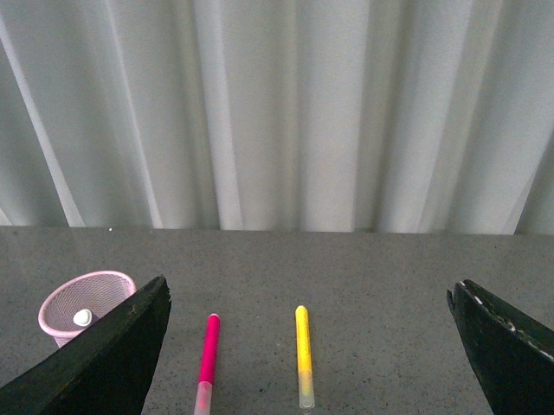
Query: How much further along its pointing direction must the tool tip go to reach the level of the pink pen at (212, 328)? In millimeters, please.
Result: 227mm.
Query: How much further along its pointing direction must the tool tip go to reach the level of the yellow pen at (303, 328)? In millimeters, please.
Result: 224mm.
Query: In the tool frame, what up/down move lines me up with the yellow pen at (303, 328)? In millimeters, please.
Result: 272mm down.
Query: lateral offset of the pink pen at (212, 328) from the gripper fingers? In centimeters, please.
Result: 9.1cm left.
